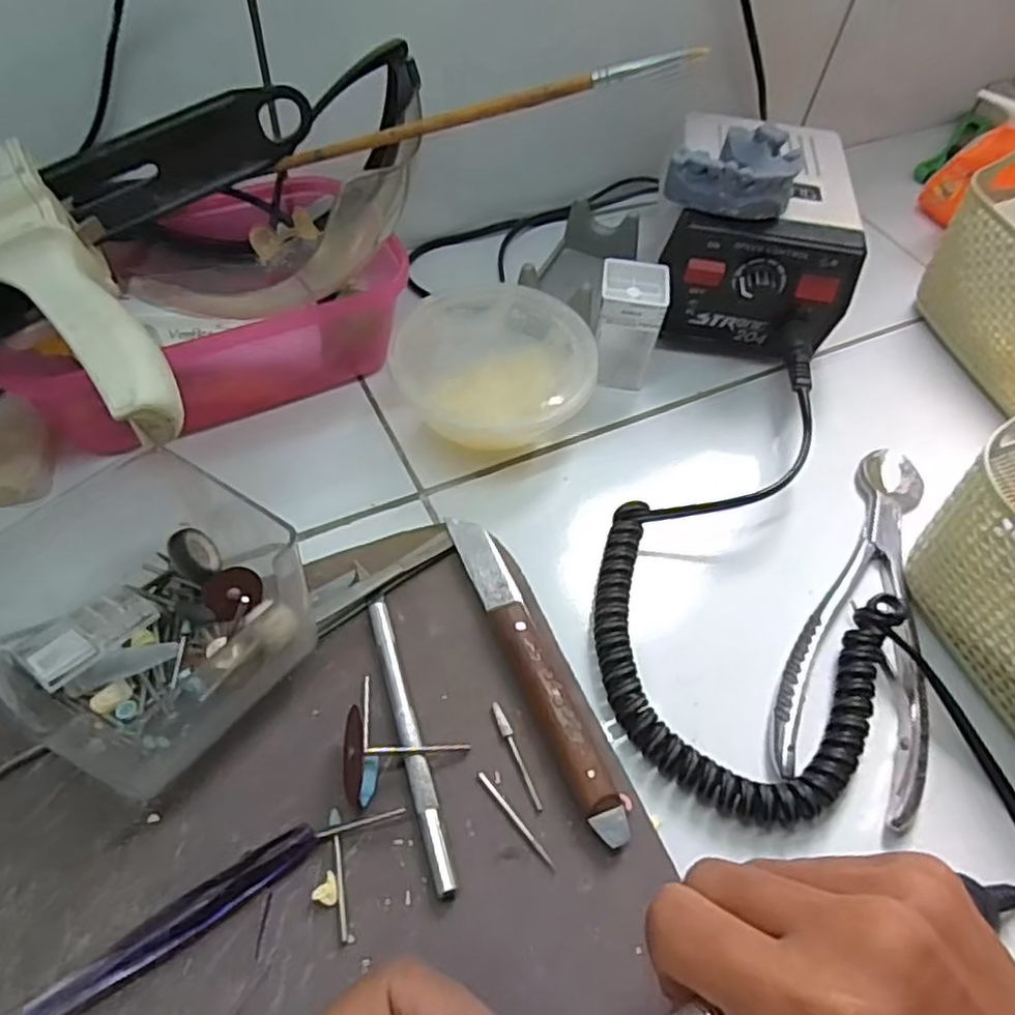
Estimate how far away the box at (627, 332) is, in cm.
39.0
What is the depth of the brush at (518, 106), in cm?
30.4
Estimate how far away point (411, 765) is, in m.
0.274
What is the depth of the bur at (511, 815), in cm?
26.3
